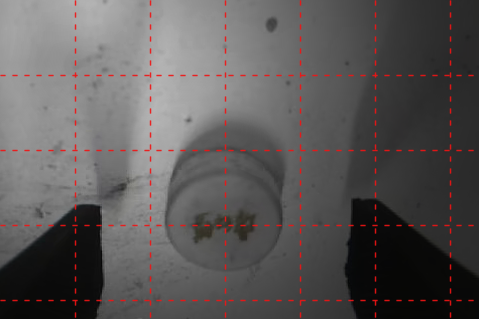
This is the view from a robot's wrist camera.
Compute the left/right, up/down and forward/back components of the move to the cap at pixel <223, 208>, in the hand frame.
The cap at pixel <223, 208> is 0.001 meters left, 0.007 meters up and 0.002 meters forward.

